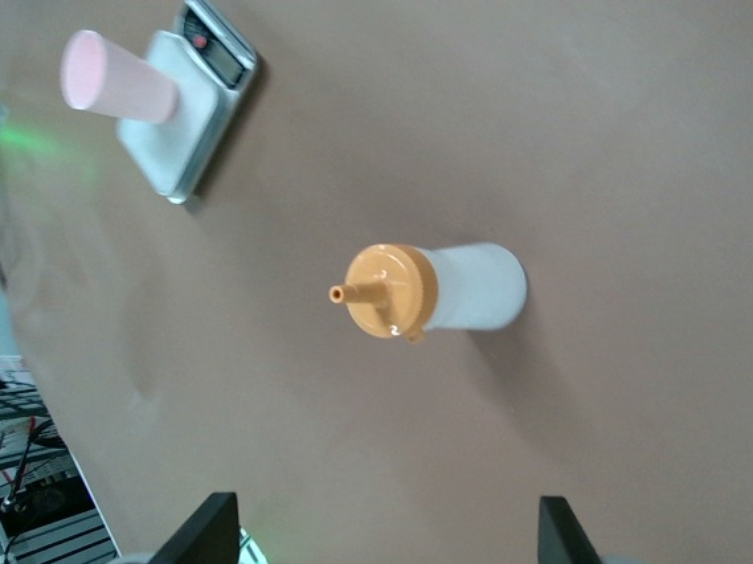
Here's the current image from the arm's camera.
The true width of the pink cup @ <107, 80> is 6.5 centimetres.
